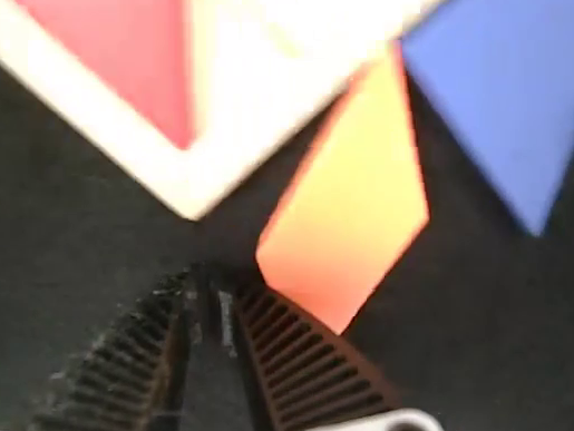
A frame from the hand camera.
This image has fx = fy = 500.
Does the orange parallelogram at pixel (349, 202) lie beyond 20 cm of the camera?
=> No.
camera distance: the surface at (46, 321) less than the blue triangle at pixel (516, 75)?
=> No.
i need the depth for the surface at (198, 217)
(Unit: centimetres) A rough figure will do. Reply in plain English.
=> From the lens, the surface at (198, 217) is about 11 cm away.
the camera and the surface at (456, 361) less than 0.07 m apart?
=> No.
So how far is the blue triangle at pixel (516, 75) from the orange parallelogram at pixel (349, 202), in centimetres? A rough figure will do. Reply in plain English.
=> The distance from the blue triangle at pixel (516, 75) to the orange parallelogram at pixel (349, 202) is 4 cm.
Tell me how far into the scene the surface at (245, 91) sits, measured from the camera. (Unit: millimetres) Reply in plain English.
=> The distance from the camera to the surface at (245, 91) is 91 mm.
